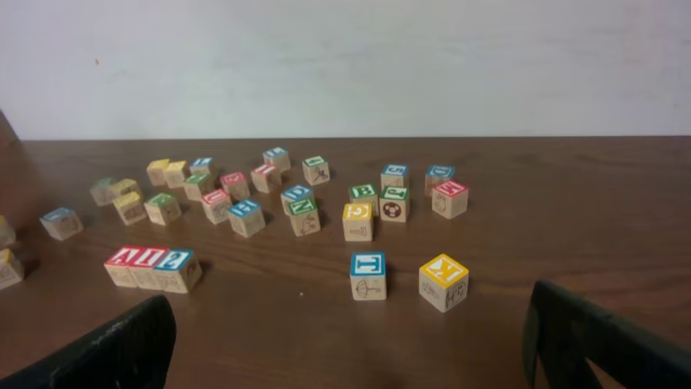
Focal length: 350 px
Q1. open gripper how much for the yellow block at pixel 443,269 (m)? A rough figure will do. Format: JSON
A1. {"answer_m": 0.03}

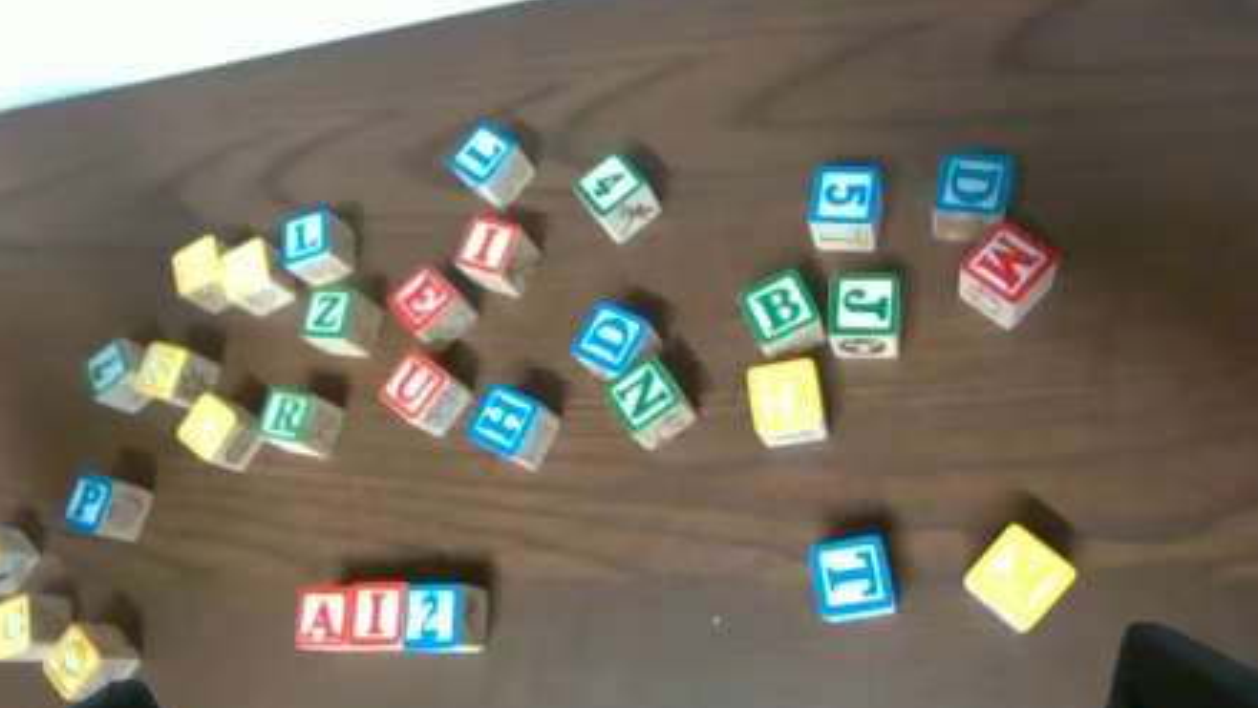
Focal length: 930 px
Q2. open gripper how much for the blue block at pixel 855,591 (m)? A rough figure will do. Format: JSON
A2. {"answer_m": 0.03}

